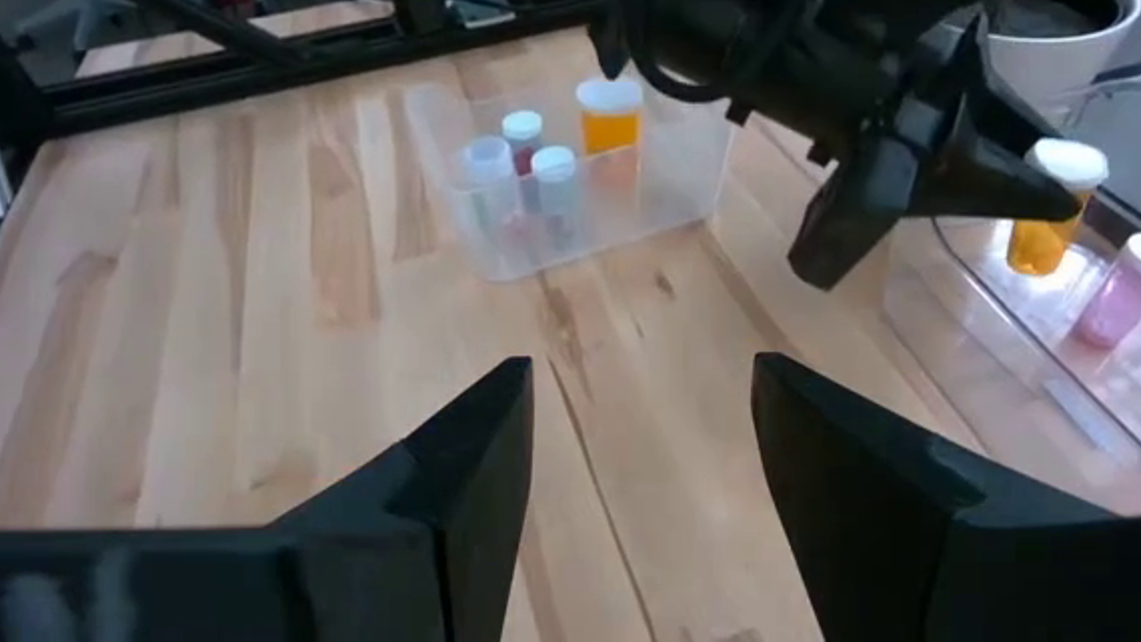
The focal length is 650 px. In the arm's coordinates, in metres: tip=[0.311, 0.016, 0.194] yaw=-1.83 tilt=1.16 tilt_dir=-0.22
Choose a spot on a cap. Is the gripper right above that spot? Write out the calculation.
Cap: at (601, 103)
Going straight down, the gripper lands: below the picture
Error right in the picture ≈ -0.018 m
Error up in the picture ≈ 0.323 m
Picture right, in the arm's axes = (cos(yaw), sin(yaw)) = (cos(-1.83), sin(-1.83)) = (-0.256, -0.967)
Picture up, in the arm's axes = (-sin(yaw), cos(yaw)) = (0.967, -0.256)
Move = error right × picture right + error up × picture up = -0.018 × (-0.256, -0.967) + 0.323 × (0.967, -0.256) = (0.317, -0.065) m
Target = tip + move = (0.311, 0.016) + (0.317, -0.065) = (0.628, -0.049) m
Distance to move = √(0.317² + (-0.065)²) = 0.324 m
Lined up (within 0.02 m)? 0.324 ≥ 0.02, so no
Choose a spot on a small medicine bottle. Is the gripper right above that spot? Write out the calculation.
Small medicine bottle: at (1071, 161)
Going straight down, the gripper lands: below the picture
Error right in the picture ≈ 0.177 m
Error up in the picture ≈ 0.158 m
Picture right, in the arm's axes = (cos(yaw), sin(yaw)) = (cos(-1.83), sin(-1.83)) = (-0.256, -0.967)
Picture up, in the arm's axes = (-sin(yaw), cos(yaw)) = (0.967, -0.256)
Move = error right × picture right + error up × picture up = 0.177 × (-0.256, -0.967) + 0.158 × (0.967, -0.256) = (0.107, -0.212) m
Target = tip + move = (0.311, 0.016) + (0.107, -0.212) = (0.418, -0.196) m
Distance to move = √(0.107² + (-0.212)²) = 0.237 m
Lined up (within 0.02 m)? 0.237 ≥ 0.02, so no
